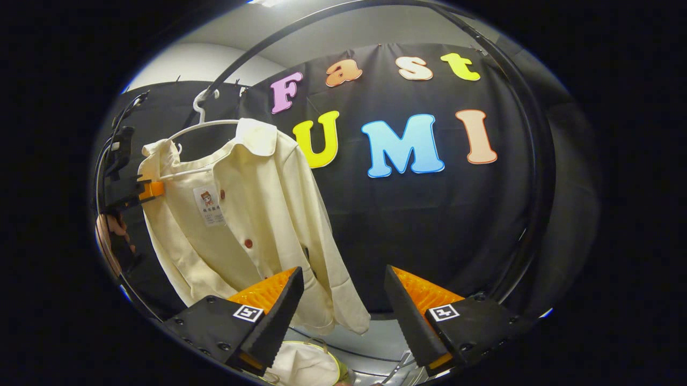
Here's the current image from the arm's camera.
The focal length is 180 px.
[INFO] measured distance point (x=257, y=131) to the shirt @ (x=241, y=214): 0.14 meters
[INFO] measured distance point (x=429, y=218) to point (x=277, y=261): 0.64 meters
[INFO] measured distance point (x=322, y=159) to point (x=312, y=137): 0.15 meters
